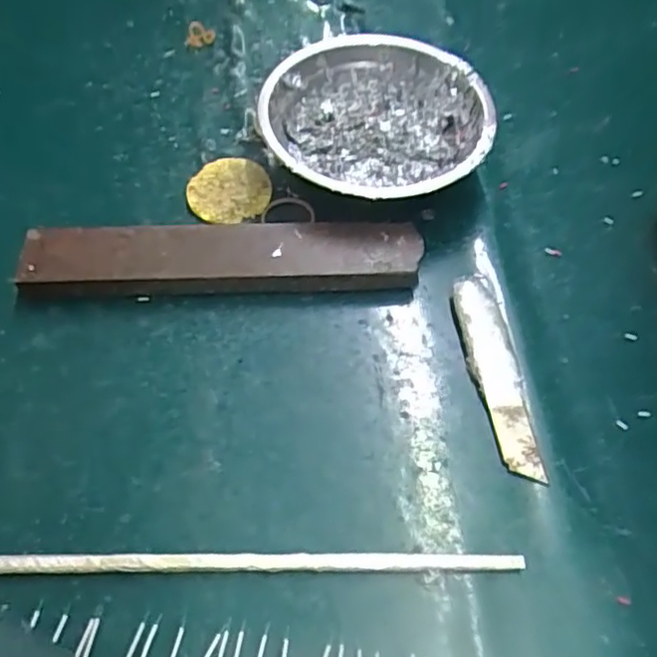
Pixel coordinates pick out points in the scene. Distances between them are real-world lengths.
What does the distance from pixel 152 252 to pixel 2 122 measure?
259 mm

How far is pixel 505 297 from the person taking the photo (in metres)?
0.317

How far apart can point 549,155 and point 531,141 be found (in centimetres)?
1.5

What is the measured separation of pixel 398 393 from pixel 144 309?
135mm

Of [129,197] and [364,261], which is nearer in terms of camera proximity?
[364,261]

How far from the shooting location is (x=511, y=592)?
0.251 metres

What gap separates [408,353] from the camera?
0.307 m

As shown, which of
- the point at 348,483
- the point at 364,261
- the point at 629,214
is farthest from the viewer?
the point at 629,214

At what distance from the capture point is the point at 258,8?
433mm

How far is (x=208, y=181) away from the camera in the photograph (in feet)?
1.158

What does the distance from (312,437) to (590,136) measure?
0.250m

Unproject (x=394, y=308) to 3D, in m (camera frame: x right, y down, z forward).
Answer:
(0.033, -0.010, 0.318)

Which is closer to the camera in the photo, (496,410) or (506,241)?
(496,410)

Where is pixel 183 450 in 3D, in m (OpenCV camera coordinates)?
(-0.064, 0.054, 0.282)

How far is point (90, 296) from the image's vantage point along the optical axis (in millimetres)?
322

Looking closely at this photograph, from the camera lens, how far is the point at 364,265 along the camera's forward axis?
12.31 inches

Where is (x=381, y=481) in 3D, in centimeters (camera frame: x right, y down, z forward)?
(2.3, 6.6, 27.3)

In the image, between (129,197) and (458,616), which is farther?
(129,197)

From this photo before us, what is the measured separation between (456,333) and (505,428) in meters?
0.052

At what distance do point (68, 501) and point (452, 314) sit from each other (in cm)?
19.6

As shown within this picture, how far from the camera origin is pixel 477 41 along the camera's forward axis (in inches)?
16.60

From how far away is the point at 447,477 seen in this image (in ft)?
0.910

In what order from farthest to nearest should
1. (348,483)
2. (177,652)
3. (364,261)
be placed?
1. (364,261)
2. (348,483)
3. (177,652)
